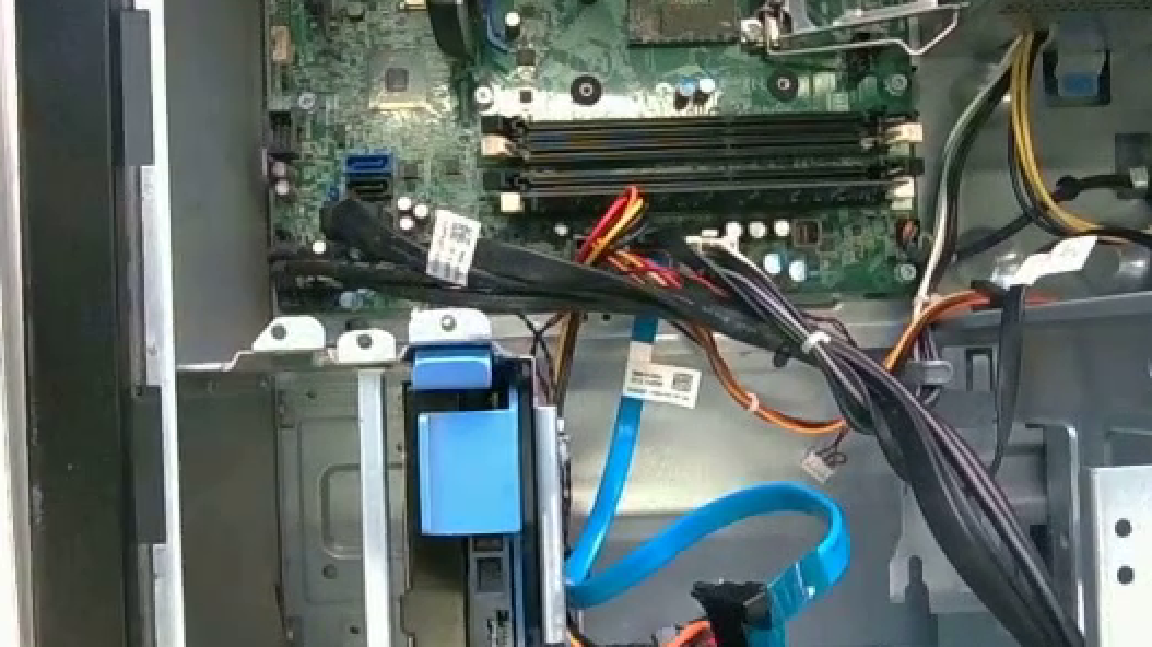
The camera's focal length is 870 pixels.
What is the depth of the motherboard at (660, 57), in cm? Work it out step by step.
Real span ≈ 24.3 cm
Opposite edges: (267, 57), (912, 57)
Span in pixels = 912 - 267 = 645 px
Distance = focal length × real span / span in pixels = 870 × 24.3 / 645 = 32.8 cm
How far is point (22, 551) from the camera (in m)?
0.342
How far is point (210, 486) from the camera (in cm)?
25.5
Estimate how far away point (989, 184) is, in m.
0.337
